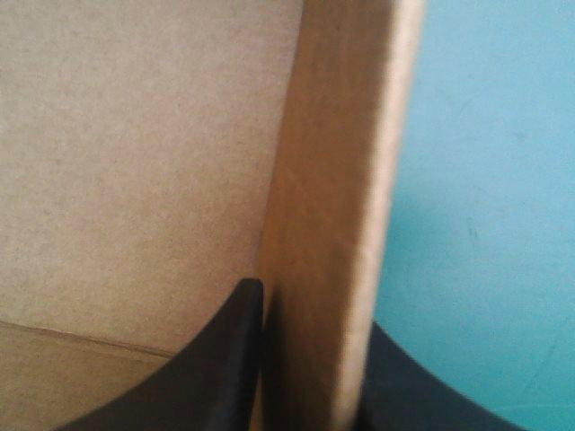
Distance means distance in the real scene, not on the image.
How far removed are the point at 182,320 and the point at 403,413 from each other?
0.406 ft

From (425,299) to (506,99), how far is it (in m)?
0.076

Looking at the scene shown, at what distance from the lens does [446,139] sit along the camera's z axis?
15.6 cm

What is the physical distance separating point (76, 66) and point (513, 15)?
0.152 metres

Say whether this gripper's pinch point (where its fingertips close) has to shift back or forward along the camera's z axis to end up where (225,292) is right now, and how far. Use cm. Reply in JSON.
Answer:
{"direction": "forward", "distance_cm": 4.7}

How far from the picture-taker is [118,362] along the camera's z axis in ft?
0.551

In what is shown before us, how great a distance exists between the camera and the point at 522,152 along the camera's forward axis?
0.155 metres

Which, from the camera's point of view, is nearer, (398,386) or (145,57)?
(398,386)

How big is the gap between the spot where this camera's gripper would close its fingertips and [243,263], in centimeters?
4.8

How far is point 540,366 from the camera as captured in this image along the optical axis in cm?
16.6

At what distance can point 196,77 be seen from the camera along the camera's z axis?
158mm

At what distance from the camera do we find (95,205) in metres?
0.168

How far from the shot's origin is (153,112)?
161mm

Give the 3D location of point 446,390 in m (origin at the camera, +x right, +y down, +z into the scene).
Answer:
(0.026, 0.031, 0.071)

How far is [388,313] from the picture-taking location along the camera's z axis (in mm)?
168

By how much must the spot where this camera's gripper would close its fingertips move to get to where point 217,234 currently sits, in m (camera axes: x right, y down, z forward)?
(-0.027, -0.017, 0.044)

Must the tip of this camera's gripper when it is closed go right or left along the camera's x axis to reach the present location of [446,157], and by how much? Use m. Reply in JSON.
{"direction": "right", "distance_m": 0.055}

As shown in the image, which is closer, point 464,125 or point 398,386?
point 398,386

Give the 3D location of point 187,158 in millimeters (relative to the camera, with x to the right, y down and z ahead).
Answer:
(-36, -13, 163)

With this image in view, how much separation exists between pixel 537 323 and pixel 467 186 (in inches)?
2.25

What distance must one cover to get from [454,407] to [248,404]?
0.154 ft

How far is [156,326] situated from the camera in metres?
0.174

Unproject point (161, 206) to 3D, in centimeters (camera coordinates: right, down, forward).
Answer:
(-4.7, 0.4, 16.6)

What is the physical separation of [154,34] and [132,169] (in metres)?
0.049
